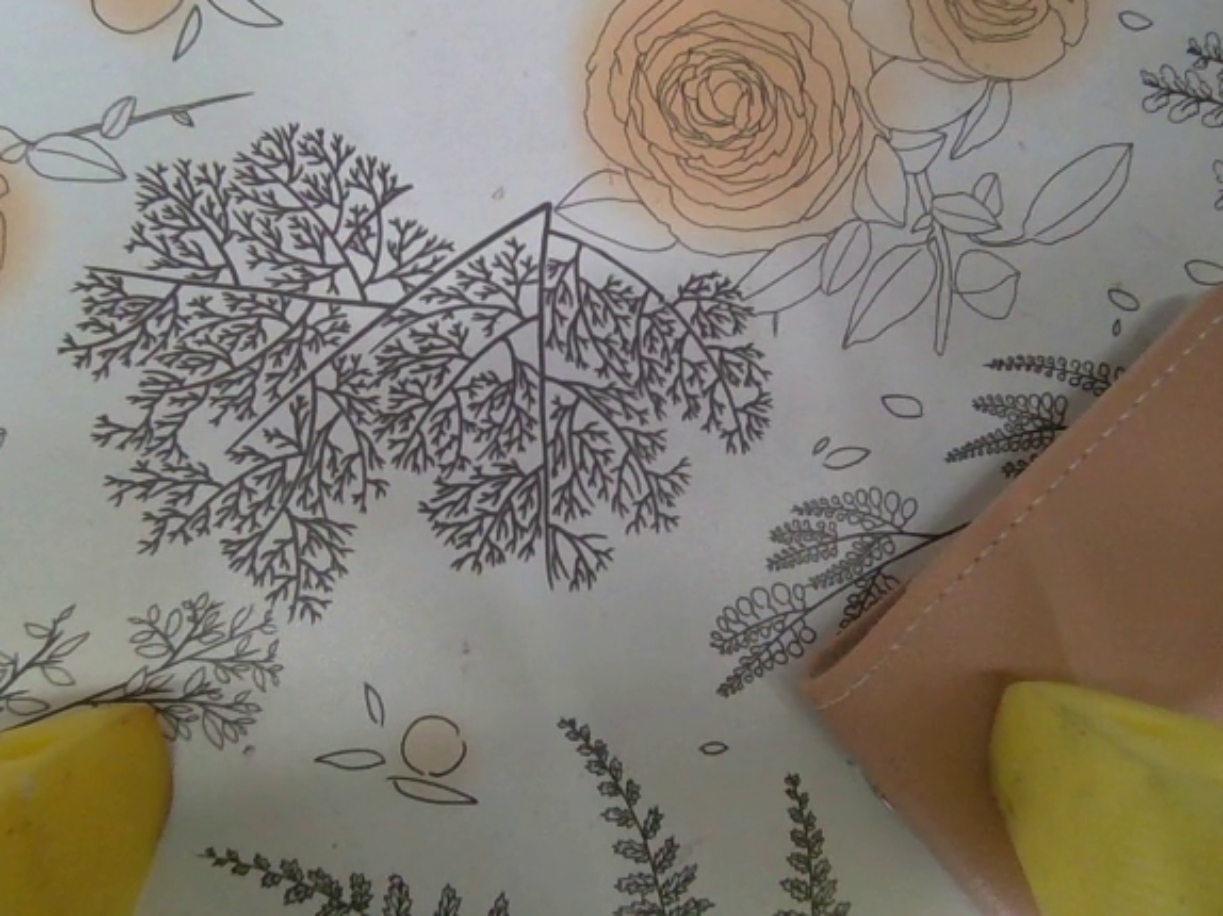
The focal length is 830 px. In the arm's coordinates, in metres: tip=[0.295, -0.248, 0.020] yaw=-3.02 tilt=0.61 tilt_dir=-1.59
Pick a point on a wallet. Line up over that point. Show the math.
Wallet: pixel (1091, 578)
Where the gripper would land: (572, 725)
Offset right in the picture ≈ 0.058 m
Offset up in the picture ≈ 0.017 m
Picture right, in the arm's axes = (cos(yaw), sin(yaw)) = (cos(-3.02), sin(-3.02)) = (-0.993, -0.121)
Picture up, in the arm's axes = (-sin(yaw), cos(yaw)) = (0.121, -0.993)
Move = offset right × picture right + offset up × picture up = 0.058 × (-0.993, -0.121) + 0.017 × (0.121, -0.993) = (-0.056, -0.024) m
Goal = tip + move = (0.295, -0.248) + (-0.056, -0.024) = (0.239, -0.272) m
Length of the move = √((-0.056)² + (-0.024)²) = 0.061 m
Lined up before the move (within 0.02 m)? 0.061 ≥ 0.02, so no
